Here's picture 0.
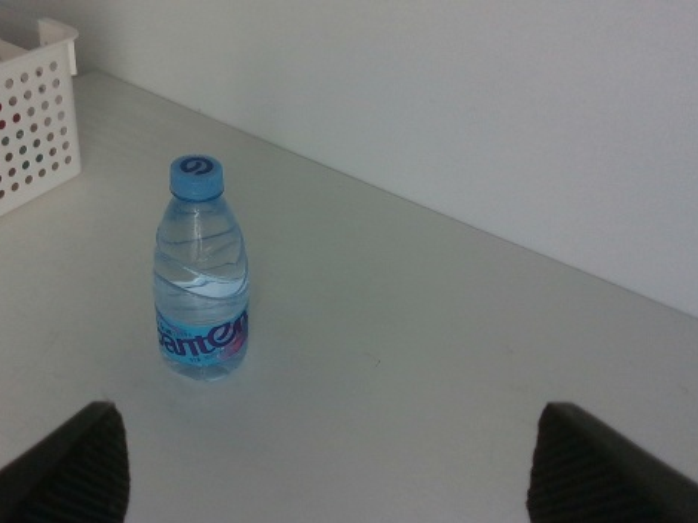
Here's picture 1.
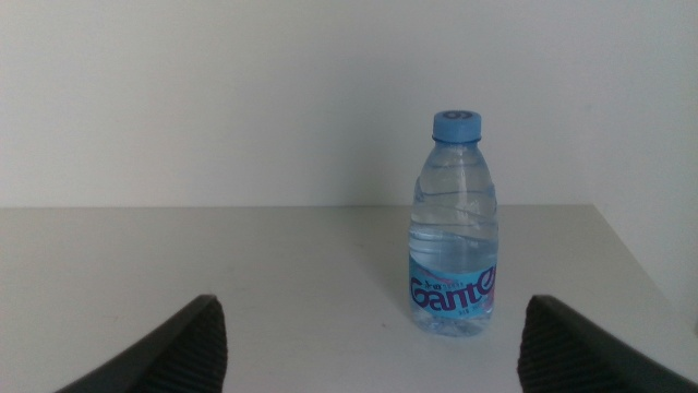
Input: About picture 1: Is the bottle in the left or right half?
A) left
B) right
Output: B
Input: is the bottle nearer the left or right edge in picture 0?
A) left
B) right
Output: A
